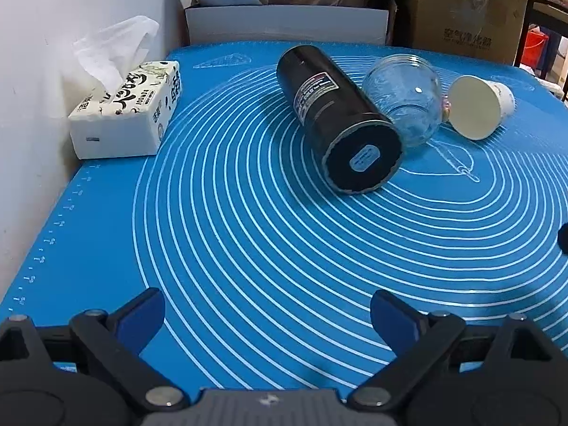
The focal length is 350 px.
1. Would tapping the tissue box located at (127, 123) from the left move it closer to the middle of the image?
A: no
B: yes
B
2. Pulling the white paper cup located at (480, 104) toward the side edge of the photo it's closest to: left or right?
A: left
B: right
B
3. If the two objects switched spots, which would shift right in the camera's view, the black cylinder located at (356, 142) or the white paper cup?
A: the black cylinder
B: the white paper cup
A
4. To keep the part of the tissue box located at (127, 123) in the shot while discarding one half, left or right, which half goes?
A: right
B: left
A
